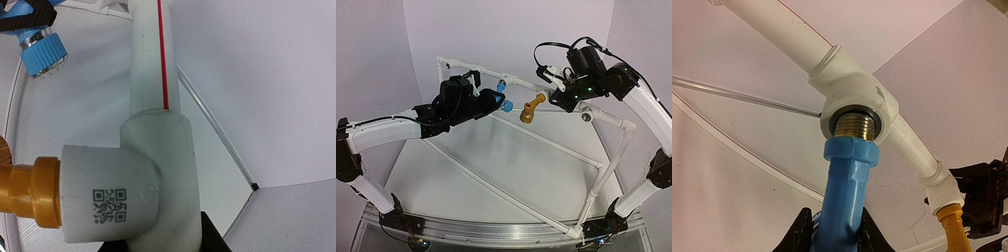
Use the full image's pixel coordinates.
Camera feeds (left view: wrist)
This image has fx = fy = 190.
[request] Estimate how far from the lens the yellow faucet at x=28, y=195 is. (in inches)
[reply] Approximately 1.8in.
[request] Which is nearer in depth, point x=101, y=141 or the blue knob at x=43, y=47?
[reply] I'd say the blue knob at x=43, y=47.
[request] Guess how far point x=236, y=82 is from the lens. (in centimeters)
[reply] That's 54.7cm.
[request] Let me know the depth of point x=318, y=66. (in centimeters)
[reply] Maybe 34.7cm.
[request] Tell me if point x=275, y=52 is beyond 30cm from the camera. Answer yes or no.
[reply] yes
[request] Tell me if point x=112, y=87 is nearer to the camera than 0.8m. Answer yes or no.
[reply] yes
